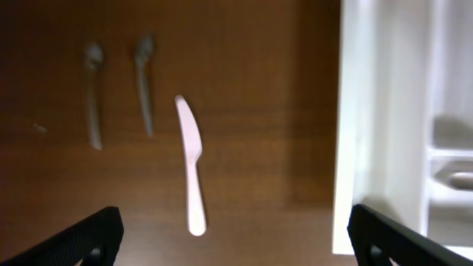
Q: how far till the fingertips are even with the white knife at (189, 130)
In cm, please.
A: 20.8
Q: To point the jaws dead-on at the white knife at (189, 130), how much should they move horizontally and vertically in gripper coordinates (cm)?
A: 6.0 left, 5.9 down
